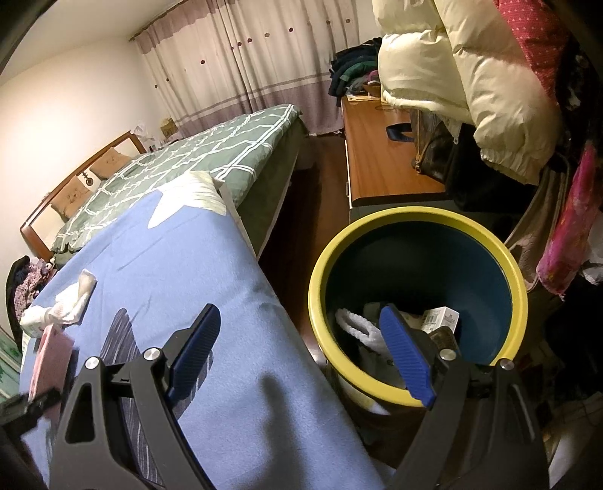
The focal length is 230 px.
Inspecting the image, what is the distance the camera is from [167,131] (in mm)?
2804

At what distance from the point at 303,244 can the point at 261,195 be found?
1.660 feet

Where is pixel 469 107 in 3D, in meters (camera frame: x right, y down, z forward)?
(0.179, -0.146, 0.161)

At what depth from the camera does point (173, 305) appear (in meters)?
0.188

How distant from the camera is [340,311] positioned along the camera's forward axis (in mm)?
252

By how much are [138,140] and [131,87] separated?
886 mm

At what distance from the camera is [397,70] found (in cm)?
21.9

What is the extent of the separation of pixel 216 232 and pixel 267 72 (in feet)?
9.408

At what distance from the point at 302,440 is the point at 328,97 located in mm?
2906

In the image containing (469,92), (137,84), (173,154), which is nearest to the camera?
(469,92)

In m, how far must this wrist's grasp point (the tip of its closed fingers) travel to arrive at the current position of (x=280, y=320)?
0.048

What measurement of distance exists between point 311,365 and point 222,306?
0.084 m

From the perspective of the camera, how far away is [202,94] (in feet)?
7.990

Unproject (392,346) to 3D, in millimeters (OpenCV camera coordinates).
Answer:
(42, 46, 93)

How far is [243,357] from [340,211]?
5.011 ft

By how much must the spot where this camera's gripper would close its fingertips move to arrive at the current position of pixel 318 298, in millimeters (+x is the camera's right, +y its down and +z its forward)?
(17, 12, 86)

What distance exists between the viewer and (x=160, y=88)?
7.674 ft

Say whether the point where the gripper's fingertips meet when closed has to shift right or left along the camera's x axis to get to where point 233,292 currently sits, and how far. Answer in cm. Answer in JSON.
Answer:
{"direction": "left", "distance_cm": 5.5}

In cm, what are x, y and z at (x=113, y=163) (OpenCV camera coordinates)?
(-210.8, -94.8, 187.3)

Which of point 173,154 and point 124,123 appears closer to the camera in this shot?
point 173,154

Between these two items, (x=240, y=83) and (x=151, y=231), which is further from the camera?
(x=240, y=83)

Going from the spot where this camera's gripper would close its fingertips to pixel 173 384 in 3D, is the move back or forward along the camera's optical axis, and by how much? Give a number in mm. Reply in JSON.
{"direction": "back", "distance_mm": 71}

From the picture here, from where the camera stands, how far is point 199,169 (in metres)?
1.050

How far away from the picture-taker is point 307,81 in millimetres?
2215

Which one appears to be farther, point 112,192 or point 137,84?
point 137,84

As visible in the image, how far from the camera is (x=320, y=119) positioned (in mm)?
2510

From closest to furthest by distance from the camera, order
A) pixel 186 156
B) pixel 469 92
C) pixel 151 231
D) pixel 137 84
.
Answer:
1. pixel 469 92
2. pixel 151 231
3. pixel 186 156
4. pixel 137 84
